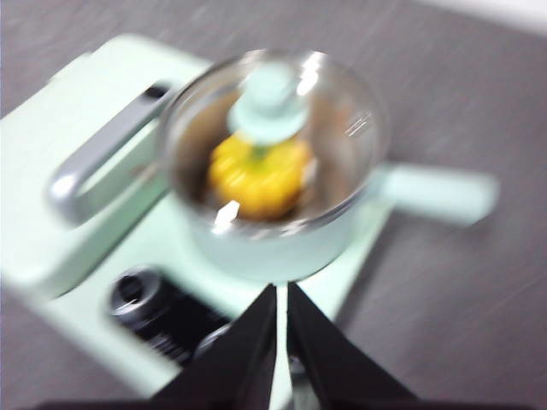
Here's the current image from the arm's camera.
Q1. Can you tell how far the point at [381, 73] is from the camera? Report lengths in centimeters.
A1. Around 52.3 cm.

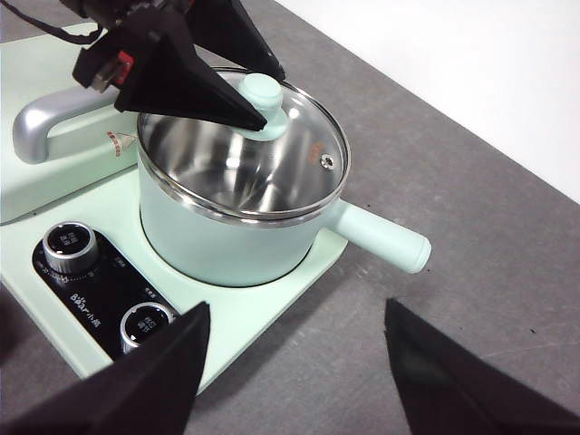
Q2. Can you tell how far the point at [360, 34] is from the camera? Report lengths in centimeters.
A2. Around 73.7 cm.

